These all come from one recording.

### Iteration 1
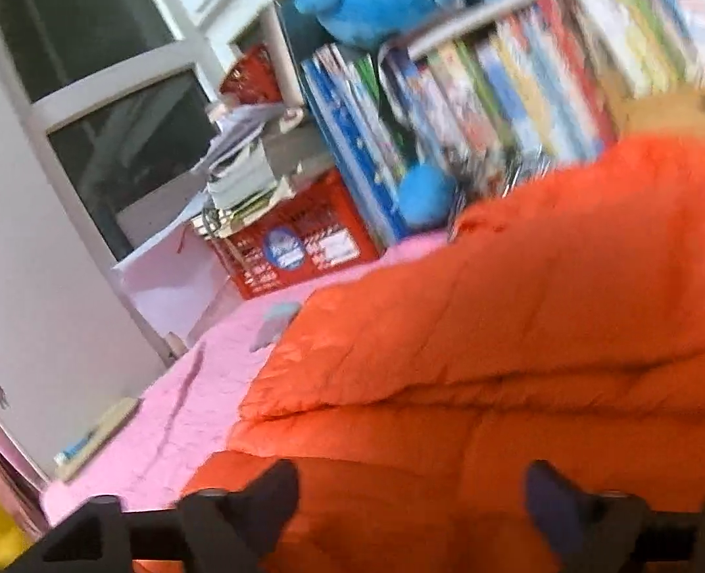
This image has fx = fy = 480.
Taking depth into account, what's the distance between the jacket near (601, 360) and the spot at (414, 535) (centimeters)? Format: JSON {"answer_cm": 10.4}

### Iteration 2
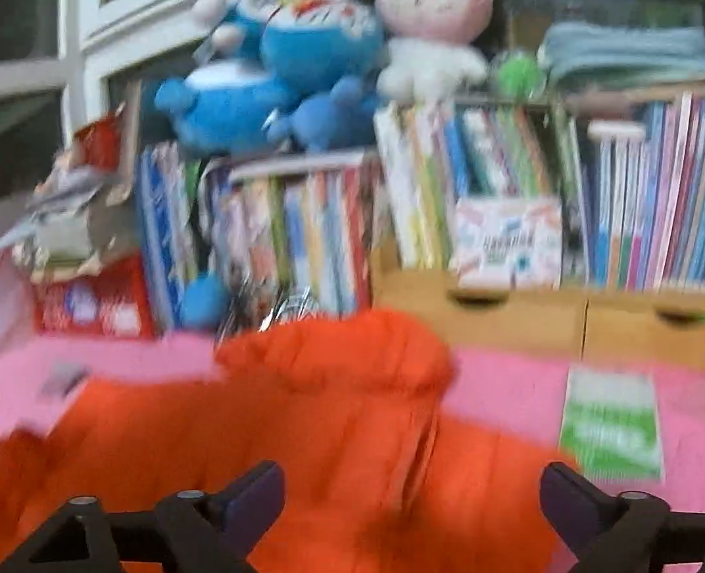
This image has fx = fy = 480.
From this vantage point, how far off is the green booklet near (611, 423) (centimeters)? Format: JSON {"answer_cm": 37.9}

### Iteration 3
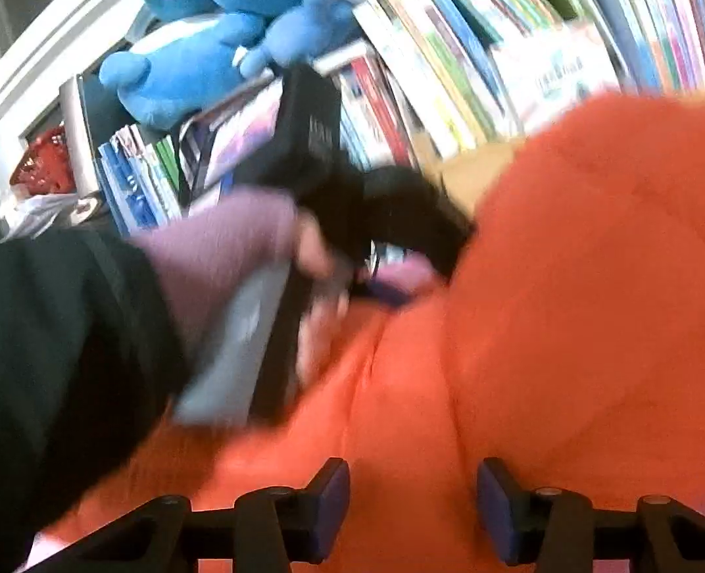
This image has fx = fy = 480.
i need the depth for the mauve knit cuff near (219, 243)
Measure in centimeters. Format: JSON {"answer_cm": 18.3}
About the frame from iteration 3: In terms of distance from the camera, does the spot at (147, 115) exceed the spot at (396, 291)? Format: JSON {"answer": true}
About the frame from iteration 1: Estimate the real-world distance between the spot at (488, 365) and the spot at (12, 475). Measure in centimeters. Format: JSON {"answer_cm": 96.8}

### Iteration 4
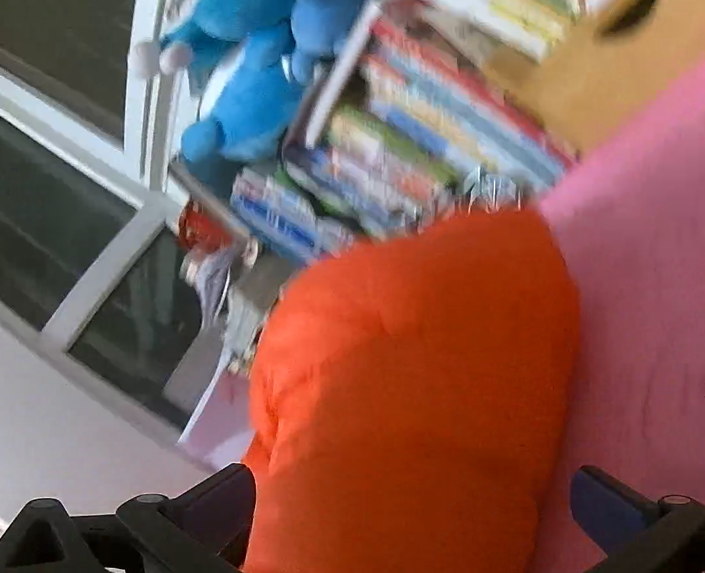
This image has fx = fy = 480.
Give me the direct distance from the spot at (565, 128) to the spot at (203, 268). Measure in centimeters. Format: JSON {"answer_cm": 49.7}
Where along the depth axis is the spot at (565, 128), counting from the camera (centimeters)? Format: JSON {"answer_cm": 36.0}
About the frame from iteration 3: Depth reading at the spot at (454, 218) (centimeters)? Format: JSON {"answer_cm": 25.1}
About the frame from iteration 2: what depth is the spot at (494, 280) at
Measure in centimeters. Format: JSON {"answer_cm": 51.9}
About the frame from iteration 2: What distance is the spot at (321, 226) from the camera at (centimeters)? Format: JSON {"answer_cm": 62.9}
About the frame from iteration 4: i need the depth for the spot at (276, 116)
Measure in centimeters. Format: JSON {"answer_cm": 53.0}
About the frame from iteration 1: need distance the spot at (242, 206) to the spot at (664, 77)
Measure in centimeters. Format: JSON {"answer_cm": 58.0}
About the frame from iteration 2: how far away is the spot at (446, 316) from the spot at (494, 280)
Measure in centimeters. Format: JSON {"answer_cm": 6.9}
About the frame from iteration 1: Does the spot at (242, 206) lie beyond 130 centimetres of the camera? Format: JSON {"answer": false}
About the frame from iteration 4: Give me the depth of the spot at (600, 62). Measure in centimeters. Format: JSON {"answer_cm": 30.3}
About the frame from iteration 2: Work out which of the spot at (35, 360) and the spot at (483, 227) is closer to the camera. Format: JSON {"answer": "spot at (483, 227)"}
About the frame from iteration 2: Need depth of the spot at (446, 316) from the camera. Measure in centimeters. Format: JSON {"answer_cm": 54.8}
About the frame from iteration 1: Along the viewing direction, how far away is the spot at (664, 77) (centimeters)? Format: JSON {"answer_cm": 40.9}
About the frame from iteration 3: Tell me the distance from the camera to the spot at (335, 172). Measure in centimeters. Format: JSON {"answer_cm": 21.6}
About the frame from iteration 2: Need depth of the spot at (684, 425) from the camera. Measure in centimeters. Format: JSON {"answer_cm": 35.8}
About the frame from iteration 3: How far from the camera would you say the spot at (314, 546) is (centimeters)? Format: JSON {"answer_cm": 8.4}
